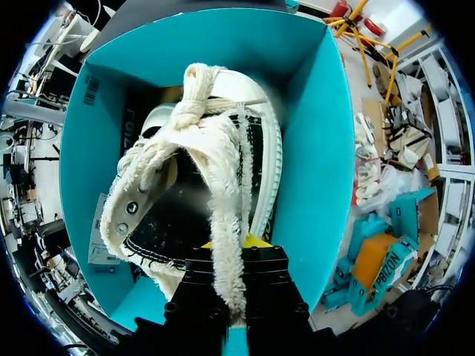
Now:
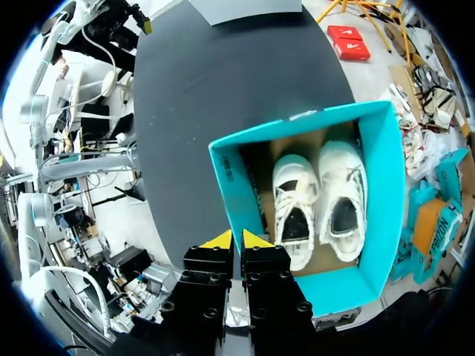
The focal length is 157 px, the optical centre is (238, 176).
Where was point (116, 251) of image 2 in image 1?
[46, 221]
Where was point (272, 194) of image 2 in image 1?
hidden
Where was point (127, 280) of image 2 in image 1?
[50, 254]
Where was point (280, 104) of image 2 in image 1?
hidden
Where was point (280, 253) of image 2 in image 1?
on the gripper
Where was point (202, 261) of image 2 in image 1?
on the gripper
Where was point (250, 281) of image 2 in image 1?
on the gripper
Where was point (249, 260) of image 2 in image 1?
on the gripper
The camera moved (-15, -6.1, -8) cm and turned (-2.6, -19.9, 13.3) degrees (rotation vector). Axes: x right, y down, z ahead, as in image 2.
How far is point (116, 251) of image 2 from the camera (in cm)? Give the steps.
Match in image 1: (46, 221)
Lens distortion: too large to triangulate
Depth ≈ 235.8 cm
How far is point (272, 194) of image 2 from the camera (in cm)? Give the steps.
Match in image 1: hidden, so can't triangulate
Depth ≈ 35.4 cm
